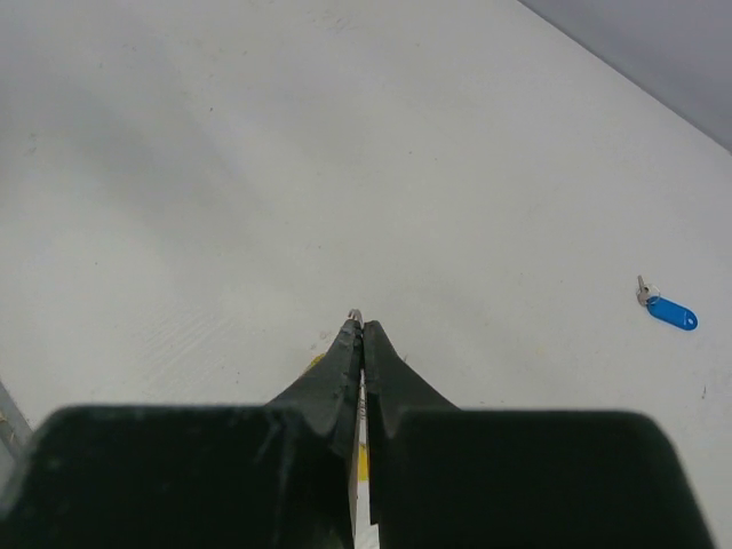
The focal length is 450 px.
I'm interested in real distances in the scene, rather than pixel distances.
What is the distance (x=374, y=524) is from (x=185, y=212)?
38.0 cm

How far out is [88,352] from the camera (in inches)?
13.29

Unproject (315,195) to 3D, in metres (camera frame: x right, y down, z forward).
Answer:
(-0.050, -0.078, 0.423)

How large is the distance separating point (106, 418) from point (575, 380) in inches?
15.72

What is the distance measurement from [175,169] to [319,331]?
0.687 ft

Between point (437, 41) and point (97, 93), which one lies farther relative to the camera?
point (437, 41)

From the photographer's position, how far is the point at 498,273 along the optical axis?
409 millimetres

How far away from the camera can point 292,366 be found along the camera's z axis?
1.152 feet

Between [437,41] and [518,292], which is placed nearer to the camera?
[518,292]

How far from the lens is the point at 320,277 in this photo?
38.7 centimetres

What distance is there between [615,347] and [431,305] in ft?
0.552

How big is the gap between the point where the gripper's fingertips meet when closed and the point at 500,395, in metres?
0.250

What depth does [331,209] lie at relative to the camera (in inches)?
16.46

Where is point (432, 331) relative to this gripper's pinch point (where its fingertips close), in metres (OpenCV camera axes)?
(0.057, 0.028, 0.228)

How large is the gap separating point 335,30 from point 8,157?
1.199 feet

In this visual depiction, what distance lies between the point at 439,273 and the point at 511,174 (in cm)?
14.7

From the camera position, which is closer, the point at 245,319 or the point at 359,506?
the point at 359,506

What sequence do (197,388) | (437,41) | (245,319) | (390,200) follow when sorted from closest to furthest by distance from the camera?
(197,388) → (245,319) → (390,200) → (437,41)

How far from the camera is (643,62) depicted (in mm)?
546

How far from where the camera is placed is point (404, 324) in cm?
37.8

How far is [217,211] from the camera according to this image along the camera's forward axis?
0.403 meters

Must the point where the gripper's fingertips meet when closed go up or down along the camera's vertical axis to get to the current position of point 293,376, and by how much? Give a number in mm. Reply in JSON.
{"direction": "down", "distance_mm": 60}

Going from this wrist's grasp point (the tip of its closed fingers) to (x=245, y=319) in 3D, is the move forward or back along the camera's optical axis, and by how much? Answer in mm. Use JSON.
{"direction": "forward", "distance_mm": 214}

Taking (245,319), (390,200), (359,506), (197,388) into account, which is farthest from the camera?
(390,200)

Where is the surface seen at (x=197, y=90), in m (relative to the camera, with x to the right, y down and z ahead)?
(-0.178, -0.195, 0.462)

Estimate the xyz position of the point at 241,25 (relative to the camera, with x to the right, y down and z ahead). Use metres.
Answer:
(-0.146, -0.292, 0.512)

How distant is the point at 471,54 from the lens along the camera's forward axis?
0.536 meters
